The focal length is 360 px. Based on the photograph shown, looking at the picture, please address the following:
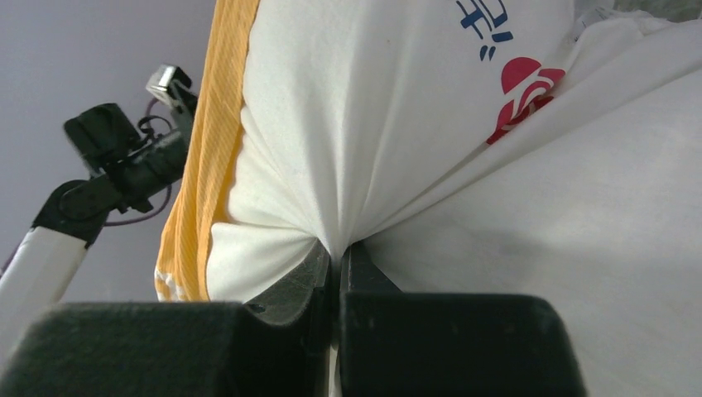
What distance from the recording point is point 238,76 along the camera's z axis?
7.12 inches

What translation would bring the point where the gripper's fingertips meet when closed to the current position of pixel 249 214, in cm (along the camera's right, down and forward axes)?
(-4.7, -1.0, 2.6)

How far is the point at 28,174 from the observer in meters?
0.553

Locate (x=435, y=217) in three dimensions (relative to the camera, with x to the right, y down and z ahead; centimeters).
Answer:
(3.6, 0.9, 16.4)

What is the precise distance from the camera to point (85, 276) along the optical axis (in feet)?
2.022

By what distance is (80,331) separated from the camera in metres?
0.031

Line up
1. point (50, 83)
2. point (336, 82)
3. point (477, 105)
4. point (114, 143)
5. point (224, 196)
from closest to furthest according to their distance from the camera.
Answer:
1. point (336, 82)
2. point (477, 105)
3. point (224, 196)
4. point (114, 143)
5. point (50, 83)

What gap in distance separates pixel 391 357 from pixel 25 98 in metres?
0.726

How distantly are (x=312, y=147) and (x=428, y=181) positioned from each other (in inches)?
2.00

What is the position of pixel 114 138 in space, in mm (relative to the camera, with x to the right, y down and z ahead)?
(-292, -70, 428)

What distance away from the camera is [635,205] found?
0.168m

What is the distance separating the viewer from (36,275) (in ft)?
1.209

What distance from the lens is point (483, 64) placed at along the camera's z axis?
158 mm

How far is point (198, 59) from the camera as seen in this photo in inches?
24.33

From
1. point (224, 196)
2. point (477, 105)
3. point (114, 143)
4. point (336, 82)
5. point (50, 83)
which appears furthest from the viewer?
point (50, 83)

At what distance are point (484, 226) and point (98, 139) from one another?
453mm

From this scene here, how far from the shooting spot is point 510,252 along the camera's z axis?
16.9cm

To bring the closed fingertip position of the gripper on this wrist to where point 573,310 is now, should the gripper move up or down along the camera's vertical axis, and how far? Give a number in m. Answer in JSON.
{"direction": "down", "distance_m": 0.033}

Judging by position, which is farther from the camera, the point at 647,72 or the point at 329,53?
the point at 647,72

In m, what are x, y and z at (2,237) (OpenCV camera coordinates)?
(-0.558, 0.064, 0.558)

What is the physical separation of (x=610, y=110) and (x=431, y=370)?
205mm

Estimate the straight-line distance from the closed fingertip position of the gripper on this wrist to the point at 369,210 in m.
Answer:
0.025

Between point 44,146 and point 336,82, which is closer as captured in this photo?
point 336,82

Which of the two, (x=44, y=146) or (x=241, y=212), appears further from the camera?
(x=44, y=146)

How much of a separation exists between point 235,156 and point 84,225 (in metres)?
0.317

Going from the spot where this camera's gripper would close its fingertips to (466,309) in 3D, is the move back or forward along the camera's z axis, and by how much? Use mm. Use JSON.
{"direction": "back", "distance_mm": 116}

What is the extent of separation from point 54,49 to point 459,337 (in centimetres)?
72.1
